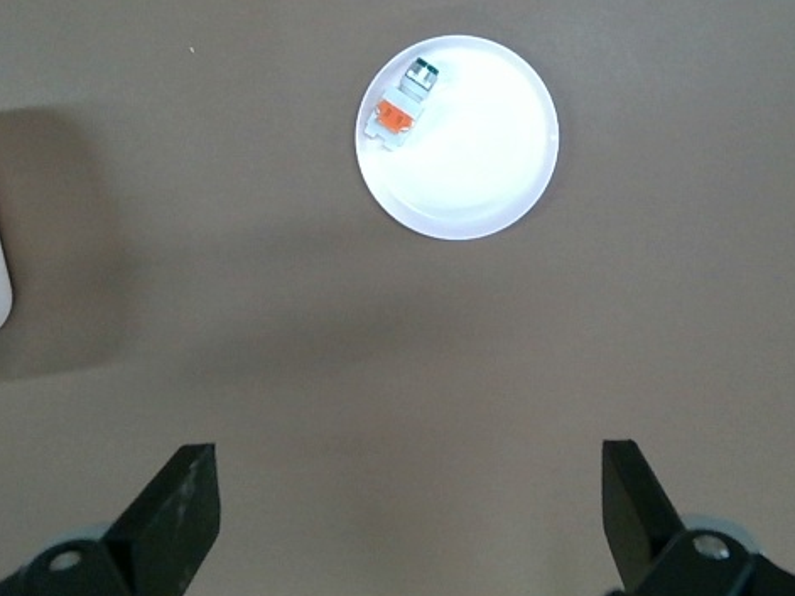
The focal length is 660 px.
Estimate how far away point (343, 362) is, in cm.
63.9
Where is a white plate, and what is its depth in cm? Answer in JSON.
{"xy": [473, 164], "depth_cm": 60.7}
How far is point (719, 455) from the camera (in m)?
0.648
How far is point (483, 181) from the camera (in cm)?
60.9
